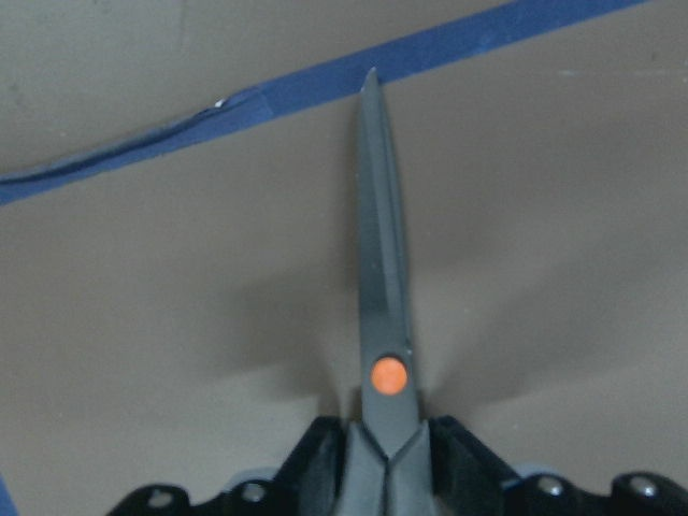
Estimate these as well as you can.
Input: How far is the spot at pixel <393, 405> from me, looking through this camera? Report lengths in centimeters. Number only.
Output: 13.6
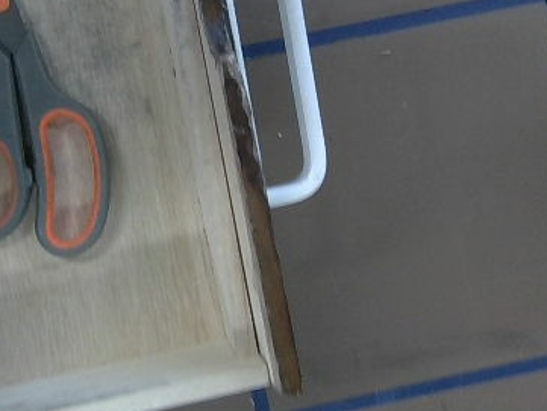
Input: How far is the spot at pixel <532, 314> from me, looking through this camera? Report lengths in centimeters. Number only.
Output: 48.9
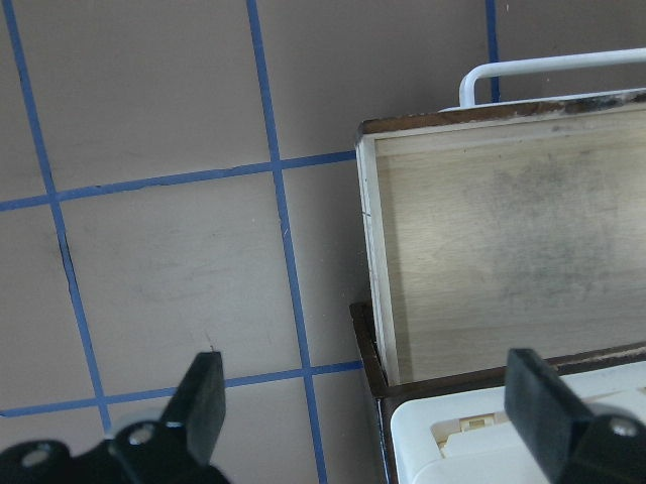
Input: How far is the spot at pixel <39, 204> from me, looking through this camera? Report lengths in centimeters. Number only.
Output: 50.1
